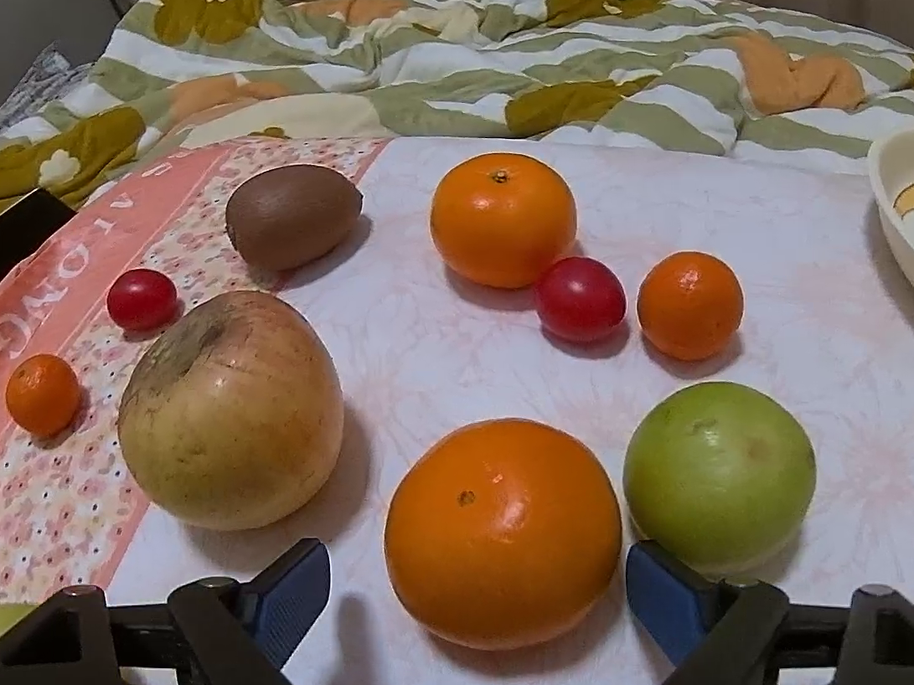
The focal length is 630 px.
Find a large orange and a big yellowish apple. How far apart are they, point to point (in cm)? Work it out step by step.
Large orange: at (503, 533), depth: about 13.5 cm
Big yellowish apple: at (231, 411), depth: about 15.4 cm
Difference across the image: about 7.4 cm
Depth difference = 15.4 - 13.5 = 1.9 cm
Total distance = sqrt(difference across the image^2 + depth difference^2) = sqrt(7.4^2 + 1.9^2) = 7.6 cm
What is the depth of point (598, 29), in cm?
87.9
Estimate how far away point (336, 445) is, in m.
0.182
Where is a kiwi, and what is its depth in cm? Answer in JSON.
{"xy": [294, 216], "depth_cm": 25.4}
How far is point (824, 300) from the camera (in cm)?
22.4
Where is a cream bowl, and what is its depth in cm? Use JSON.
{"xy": [901, 256], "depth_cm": 20.6}
